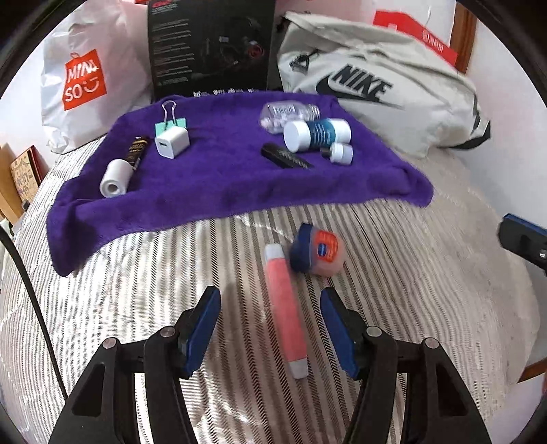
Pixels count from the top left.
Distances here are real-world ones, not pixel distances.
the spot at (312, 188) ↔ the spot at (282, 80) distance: 28.9 cm.
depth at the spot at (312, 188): 16.1 cm.
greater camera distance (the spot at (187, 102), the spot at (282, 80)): The spot at (282, 80).
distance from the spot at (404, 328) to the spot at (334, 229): 9.9 cm.
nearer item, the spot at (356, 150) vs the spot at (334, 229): The spot at (334, 229).
